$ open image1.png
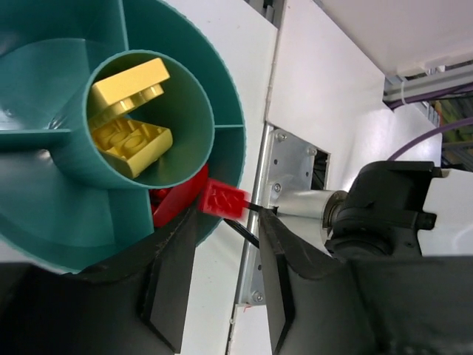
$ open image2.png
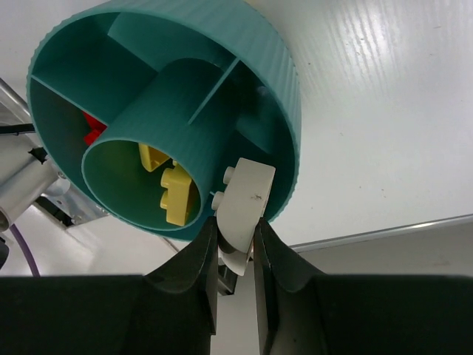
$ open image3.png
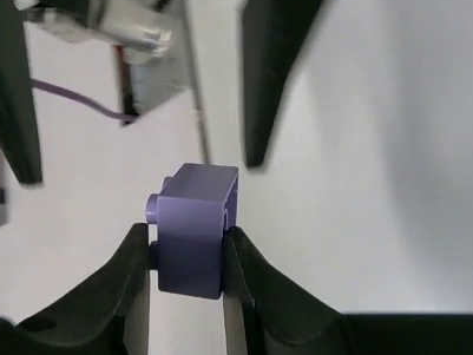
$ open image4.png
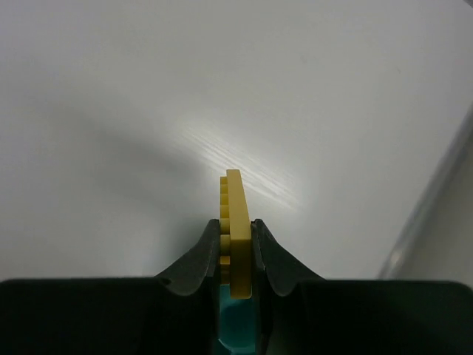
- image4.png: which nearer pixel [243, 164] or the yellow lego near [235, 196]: The yellow lego near [235, 196].
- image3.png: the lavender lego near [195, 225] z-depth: 13.1cm.
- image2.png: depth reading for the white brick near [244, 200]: 13.5cm.
